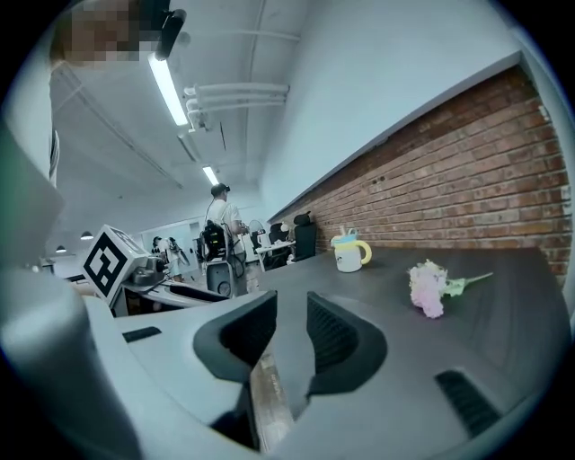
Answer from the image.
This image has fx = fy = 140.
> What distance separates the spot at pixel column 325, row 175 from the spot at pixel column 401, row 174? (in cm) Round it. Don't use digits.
sixty-eight centimetres
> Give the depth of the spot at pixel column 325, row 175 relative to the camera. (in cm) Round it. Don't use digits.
one hundred twenty-four centimetres
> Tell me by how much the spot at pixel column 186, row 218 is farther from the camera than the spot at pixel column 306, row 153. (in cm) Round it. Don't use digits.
two hundred sixty-five centimetres
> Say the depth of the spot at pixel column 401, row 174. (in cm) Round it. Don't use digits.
sixty-seven centimetres
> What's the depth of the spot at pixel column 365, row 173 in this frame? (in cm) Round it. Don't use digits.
ninety-three centimetres
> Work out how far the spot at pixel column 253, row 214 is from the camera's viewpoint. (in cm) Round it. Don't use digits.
four hundred sixty-five centimetres
